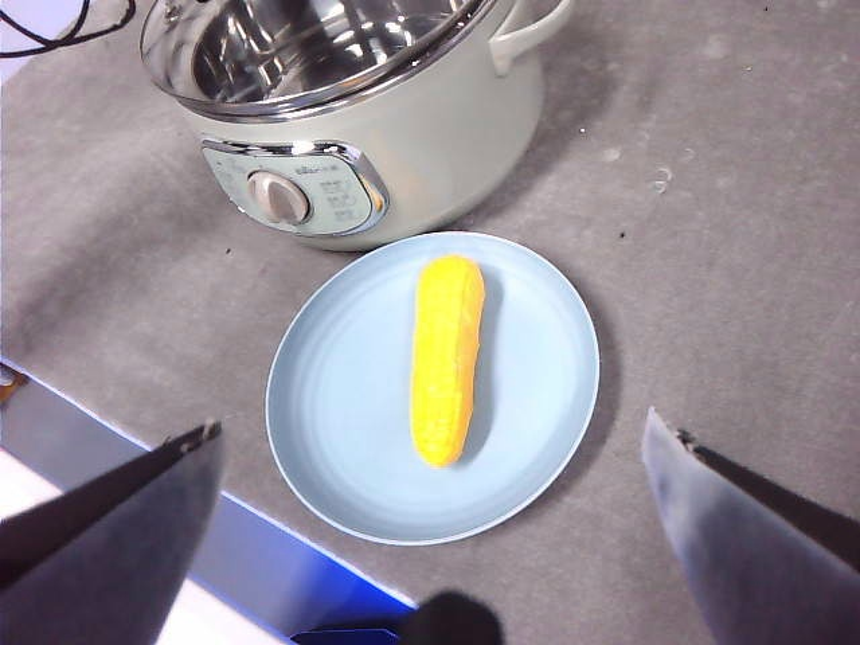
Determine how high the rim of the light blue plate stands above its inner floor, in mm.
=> 17 mm.
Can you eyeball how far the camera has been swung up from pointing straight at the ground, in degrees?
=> 35 degrees.
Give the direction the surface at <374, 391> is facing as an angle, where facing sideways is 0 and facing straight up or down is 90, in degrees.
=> 90 degrees.
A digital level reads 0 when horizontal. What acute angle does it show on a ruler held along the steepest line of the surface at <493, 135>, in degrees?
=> 90 degrees.
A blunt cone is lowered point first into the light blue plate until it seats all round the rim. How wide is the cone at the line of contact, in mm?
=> 193 mm.
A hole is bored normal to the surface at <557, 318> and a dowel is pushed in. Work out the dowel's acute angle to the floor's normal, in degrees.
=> 27 degrees.
